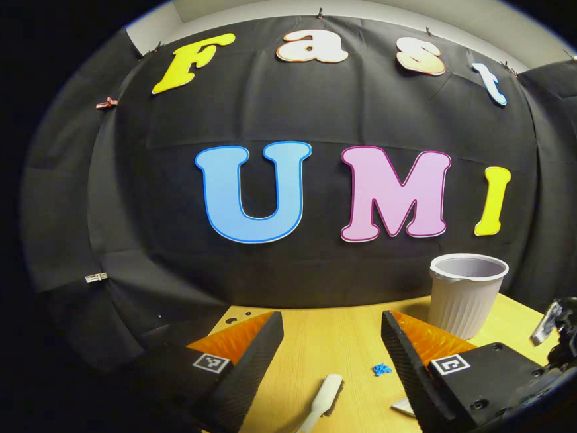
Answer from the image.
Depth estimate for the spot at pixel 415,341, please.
8.1 cm
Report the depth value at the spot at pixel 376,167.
52.5 cm
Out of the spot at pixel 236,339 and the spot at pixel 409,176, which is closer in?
the spot at pixel 236,339
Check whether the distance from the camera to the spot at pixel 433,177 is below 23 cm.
no
